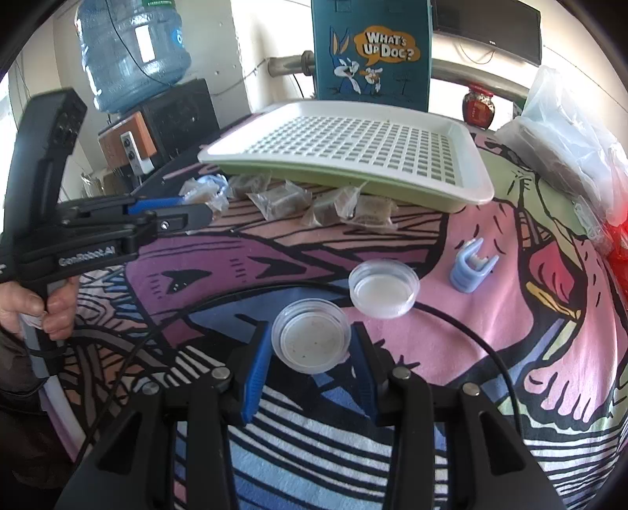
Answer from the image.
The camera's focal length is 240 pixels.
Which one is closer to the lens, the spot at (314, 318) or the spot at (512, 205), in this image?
The spot at (314, 318)
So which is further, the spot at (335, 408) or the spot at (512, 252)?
The spot at (512, 252)
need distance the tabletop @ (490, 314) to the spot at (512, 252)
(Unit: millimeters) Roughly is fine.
About 75 millimetres
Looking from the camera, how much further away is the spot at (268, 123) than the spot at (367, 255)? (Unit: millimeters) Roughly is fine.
About 165 millimetres
